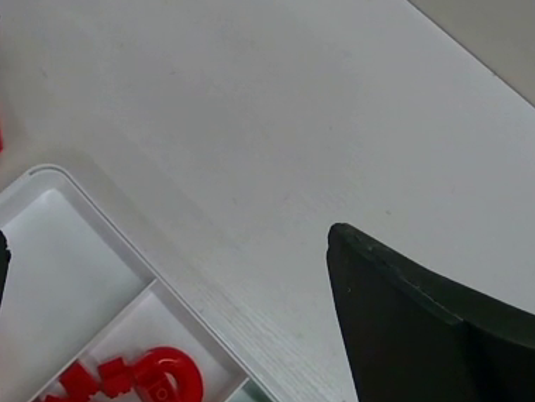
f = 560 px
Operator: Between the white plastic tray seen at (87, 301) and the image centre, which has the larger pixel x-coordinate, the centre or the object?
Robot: The centre.
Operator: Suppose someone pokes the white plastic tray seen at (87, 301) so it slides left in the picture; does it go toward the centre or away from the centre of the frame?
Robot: Away from the centre.
